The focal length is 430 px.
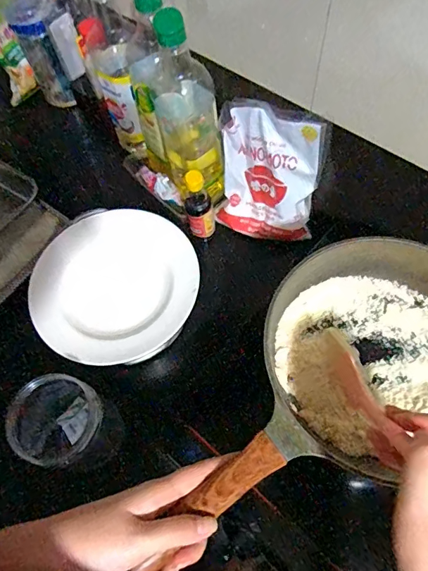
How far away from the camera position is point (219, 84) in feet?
1.869

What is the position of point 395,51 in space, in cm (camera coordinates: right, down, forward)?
(17.4, -22.3, 40.7)

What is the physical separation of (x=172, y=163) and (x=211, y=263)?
171mm

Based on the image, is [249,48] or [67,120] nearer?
[249,48]

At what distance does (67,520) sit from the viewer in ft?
1.007

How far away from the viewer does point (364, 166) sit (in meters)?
0.549

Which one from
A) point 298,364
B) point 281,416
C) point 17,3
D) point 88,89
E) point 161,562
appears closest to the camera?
point 161,562

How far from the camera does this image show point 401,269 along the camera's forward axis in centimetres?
48.7

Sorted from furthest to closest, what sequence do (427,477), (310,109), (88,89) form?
1. (88,89)
2. (310,109)
3. (427,477)

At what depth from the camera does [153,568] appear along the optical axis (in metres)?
0.314

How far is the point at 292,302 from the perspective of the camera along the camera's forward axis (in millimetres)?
476

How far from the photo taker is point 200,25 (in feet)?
1.745

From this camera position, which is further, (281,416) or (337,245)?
(337,245)

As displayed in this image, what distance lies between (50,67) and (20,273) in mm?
415

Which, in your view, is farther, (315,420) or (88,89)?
(88,89)

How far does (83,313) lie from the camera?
53.8 centimetres

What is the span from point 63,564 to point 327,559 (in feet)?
1.019

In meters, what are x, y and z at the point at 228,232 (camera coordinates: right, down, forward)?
(0.023, -0.085, 0.690)

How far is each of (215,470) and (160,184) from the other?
468 mm

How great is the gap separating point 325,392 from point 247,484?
134 millimetres

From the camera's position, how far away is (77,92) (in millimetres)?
824

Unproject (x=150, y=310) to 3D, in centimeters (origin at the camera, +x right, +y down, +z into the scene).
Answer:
(-8.0, 3.2, 53.8)

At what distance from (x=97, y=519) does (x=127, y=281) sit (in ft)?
1.021
